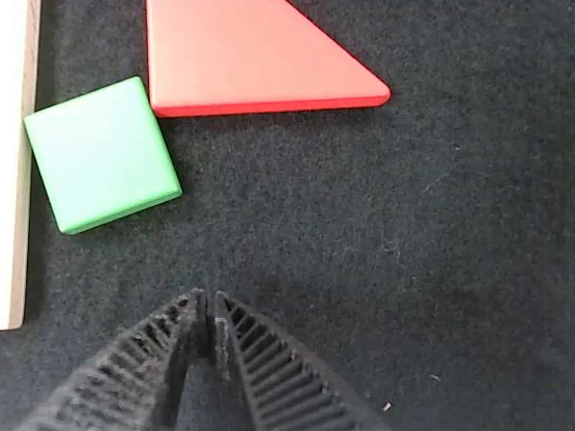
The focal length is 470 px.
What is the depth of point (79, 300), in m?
0.148
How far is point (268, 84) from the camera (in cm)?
14.7
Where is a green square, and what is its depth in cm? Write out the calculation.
Location: (101, 152)
Edges: (79, 96), (122, 216)
Span in the image = √((122 - 79)² + (216 - 96)²) = 127 px
Real span ≈ 4.0 cm
Depth = focal length · real span / span in the image = 470 · 4.0 / 127 = 14.8 cm
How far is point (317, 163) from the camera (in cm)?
15.2
